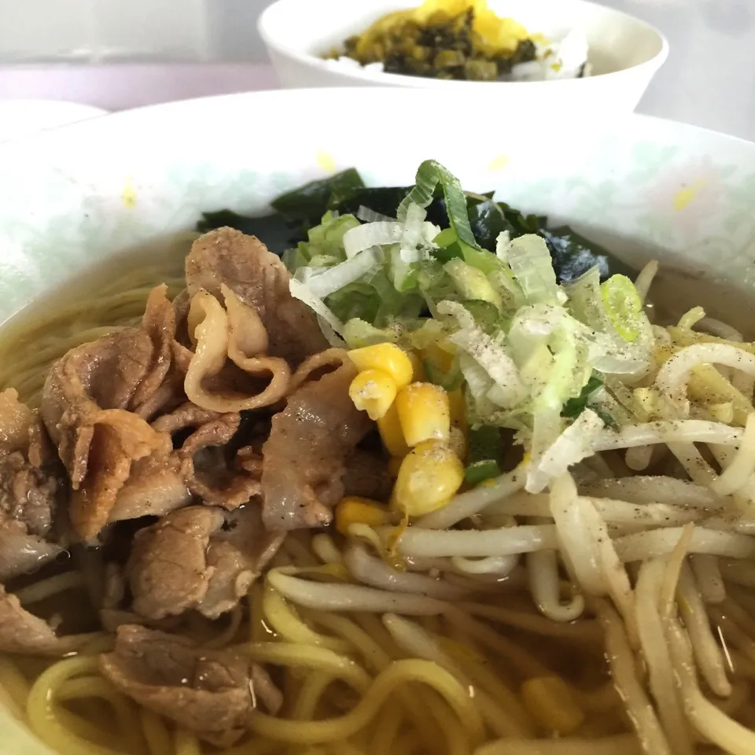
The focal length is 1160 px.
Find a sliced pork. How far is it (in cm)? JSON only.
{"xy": [188, 683], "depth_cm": 17.7}
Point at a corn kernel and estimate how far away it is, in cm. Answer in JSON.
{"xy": [427, 478], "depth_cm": 18.6}
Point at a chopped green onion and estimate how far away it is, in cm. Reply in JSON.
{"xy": [623, 306], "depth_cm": 20.7}
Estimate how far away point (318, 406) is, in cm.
19.4
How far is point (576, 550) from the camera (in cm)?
18.5
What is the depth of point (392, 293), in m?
0.211
